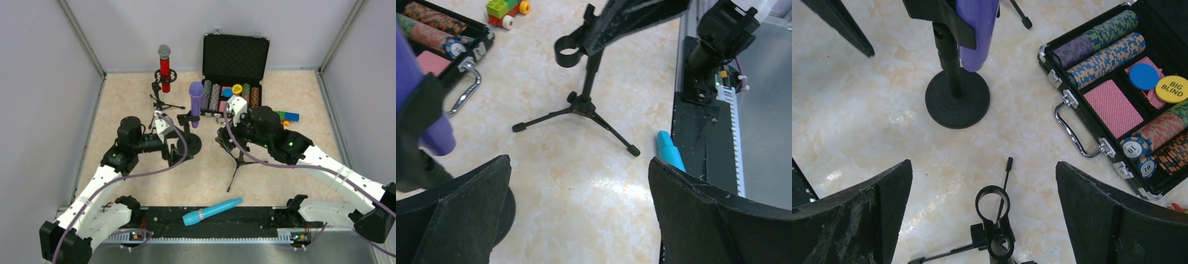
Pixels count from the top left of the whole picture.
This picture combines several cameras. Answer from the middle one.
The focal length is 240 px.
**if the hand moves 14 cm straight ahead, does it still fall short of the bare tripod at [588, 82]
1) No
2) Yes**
2

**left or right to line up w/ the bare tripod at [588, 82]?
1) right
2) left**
1

